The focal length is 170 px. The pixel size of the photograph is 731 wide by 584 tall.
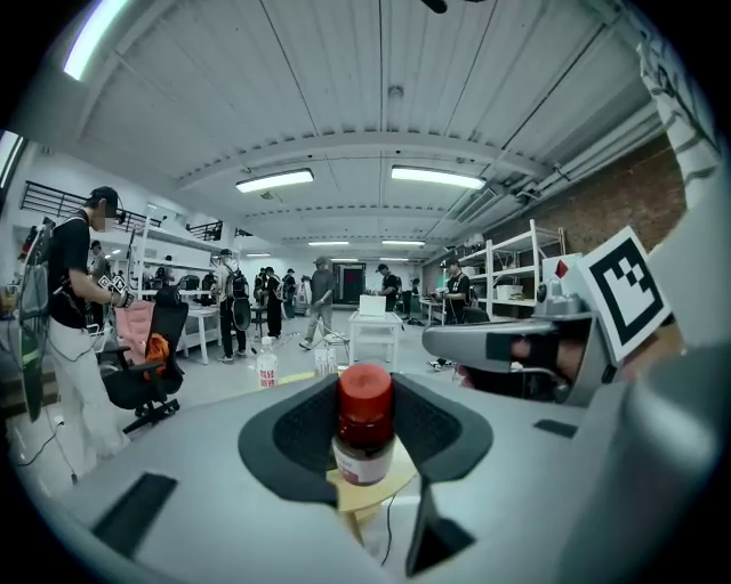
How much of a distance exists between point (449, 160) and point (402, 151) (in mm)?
651

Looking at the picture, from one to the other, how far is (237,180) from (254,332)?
10.254ft

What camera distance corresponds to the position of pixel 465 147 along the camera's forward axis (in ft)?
4.760

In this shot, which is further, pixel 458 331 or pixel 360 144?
pixel 360 144

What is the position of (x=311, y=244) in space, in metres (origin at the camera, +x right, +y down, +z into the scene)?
(-1.573, -1.377, 4.773)

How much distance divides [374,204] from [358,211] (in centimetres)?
38.2

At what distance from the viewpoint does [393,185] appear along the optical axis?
2.578 meters

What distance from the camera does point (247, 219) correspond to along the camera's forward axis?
3607 mm

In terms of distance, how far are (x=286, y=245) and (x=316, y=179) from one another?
9.470 ft

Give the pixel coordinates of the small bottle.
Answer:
(363, 424)

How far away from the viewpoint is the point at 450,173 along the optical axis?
167.9 centimetres

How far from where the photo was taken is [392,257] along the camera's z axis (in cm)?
492.5

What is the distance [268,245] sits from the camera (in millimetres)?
4669

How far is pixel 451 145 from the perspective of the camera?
146.2cm

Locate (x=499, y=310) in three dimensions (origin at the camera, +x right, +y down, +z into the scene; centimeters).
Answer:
(247.4, 34.9, 270.5)

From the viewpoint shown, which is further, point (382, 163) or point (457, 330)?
point (382, 163)

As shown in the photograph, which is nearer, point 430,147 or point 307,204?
point 430,147

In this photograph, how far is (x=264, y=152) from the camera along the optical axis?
1.601 meters
